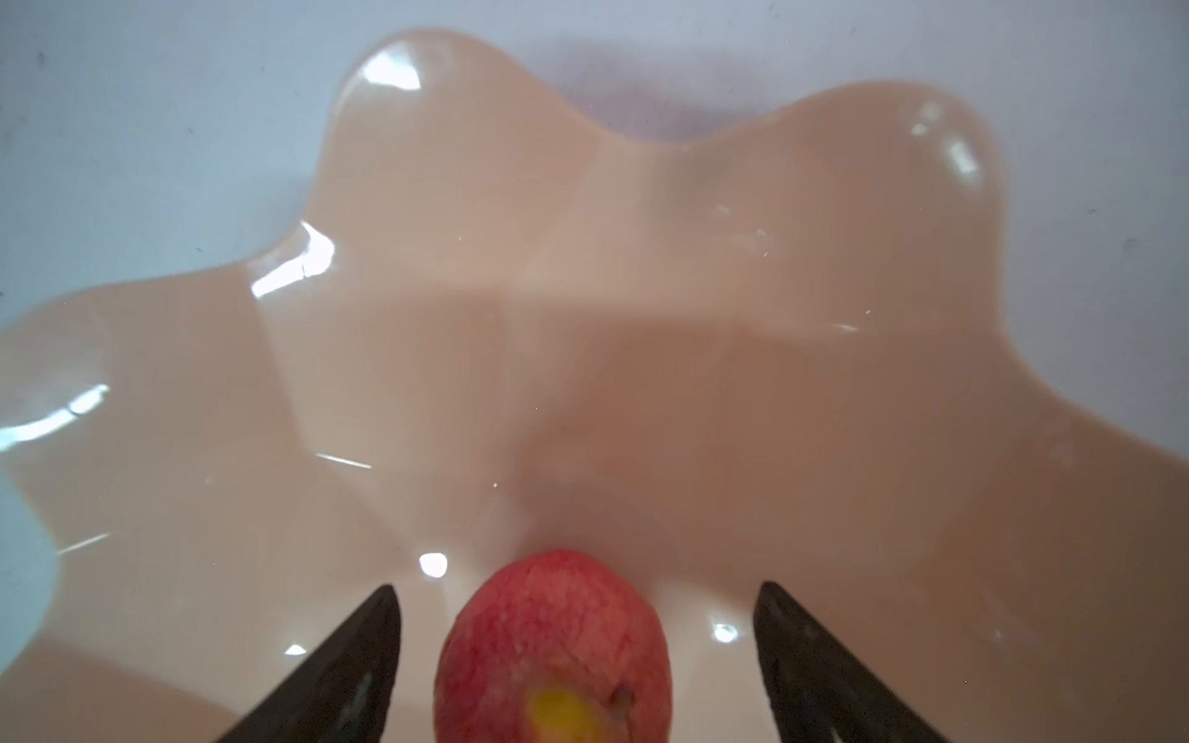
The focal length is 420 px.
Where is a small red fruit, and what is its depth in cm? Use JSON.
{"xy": [555, 651], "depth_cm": 8.5}
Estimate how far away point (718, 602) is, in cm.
12.6
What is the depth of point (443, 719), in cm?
8.6
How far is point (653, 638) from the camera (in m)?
0.093
